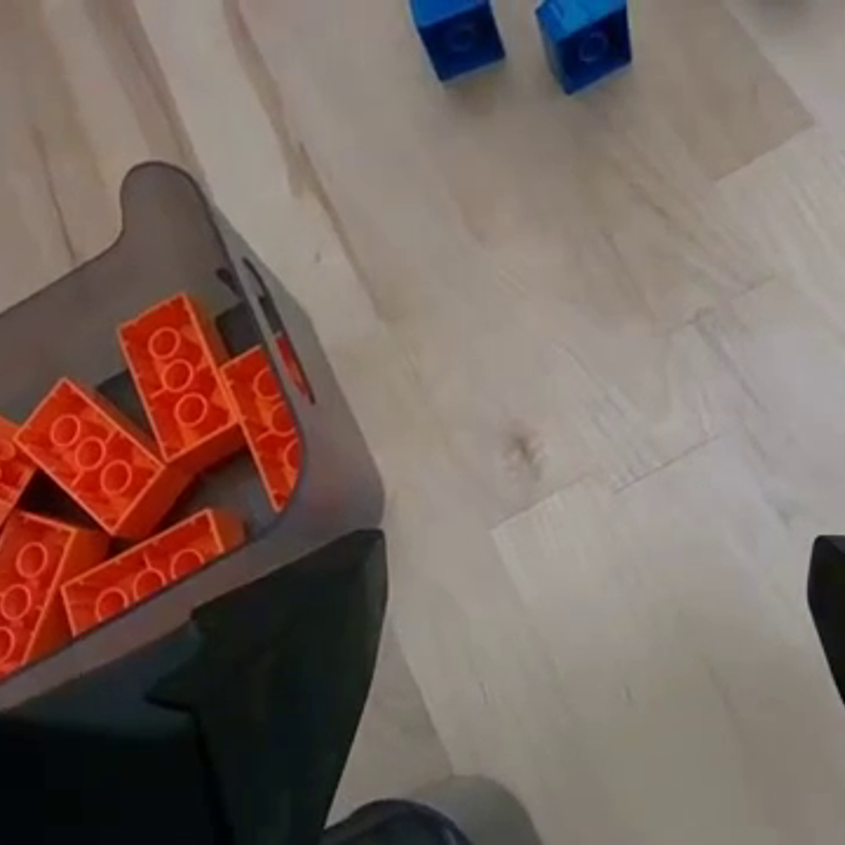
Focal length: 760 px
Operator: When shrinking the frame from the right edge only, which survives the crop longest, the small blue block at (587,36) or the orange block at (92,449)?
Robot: the orange block
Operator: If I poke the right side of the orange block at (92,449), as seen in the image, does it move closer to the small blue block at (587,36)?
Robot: no
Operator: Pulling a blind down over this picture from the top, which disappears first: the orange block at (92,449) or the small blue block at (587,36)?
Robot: the small blue block
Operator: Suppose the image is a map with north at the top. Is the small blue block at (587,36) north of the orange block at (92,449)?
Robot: yes
